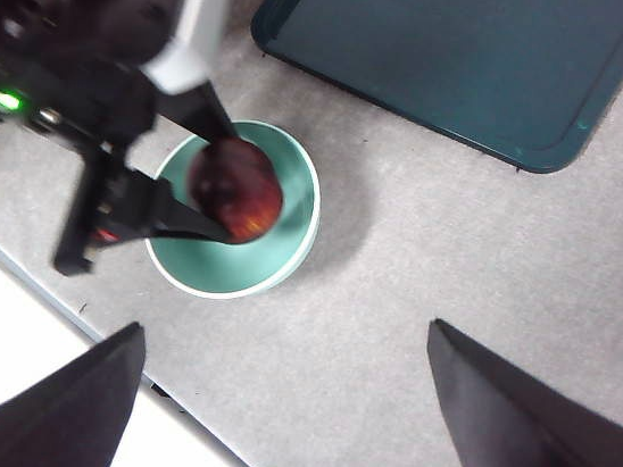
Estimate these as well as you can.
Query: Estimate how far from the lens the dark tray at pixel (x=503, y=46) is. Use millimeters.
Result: Roughly 363 millimeters from the viewpoint.
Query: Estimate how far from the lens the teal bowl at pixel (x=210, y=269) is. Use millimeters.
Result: Roughly 356 millimeters from the viewpoint.
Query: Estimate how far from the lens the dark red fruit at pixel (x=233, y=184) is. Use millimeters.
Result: Roughly 288 millimeters from the viewpoint.
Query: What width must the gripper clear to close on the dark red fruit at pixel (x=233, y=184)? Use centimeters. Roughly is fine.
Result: Looks like 6 centimeters.
